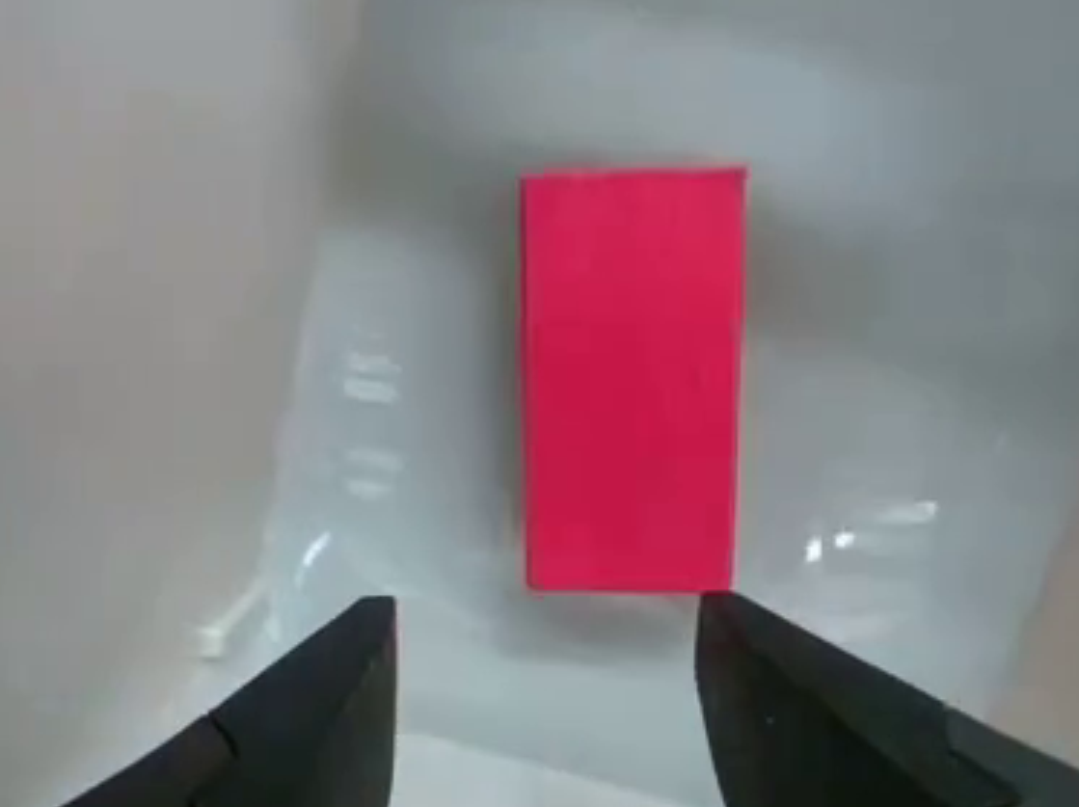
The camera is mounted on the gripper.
Please report the distance between the lens and the solid red block.
A: 4.1 cm
B: 12.6 cm
C: 2.3 cm
D: 7.2 cm
=> B
Do you know how wide the solid red block is?
A: 0.7 cm
B: 0.3 cm
C: 2.9 cm
D: 1.4 cm
=> C
Estimate the actual length of the solid red block.
A: 5.9 cm
B: 9.7 cm
C: 16.2 cm
=> A
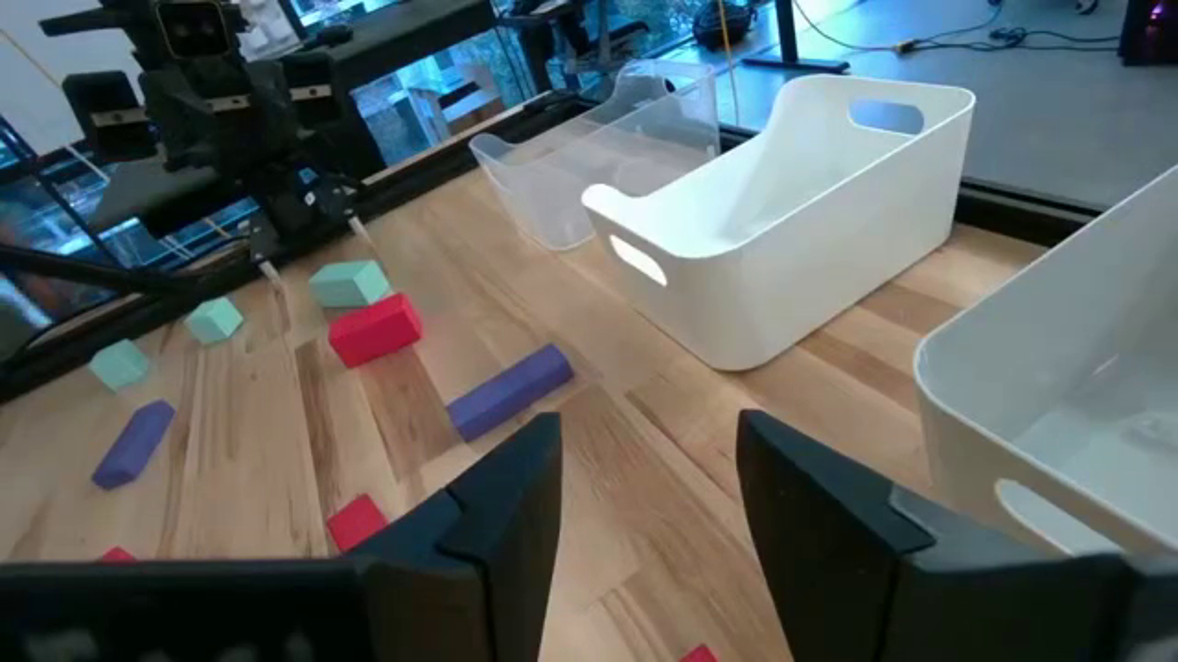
Please report the distance between the lens and the white bin at (759, 245).
A: 27.2 cm
B: 13.2 cm
=> A
Do you know how wide the red block at (378, 328) is?
A: 1.1 cm
B: 3.7 cm
C: 2.1 cm
=> B
Estimate the actual length of the red block at (378, 328).
A: 6.3 cm
B: 12.6 cm
=> A
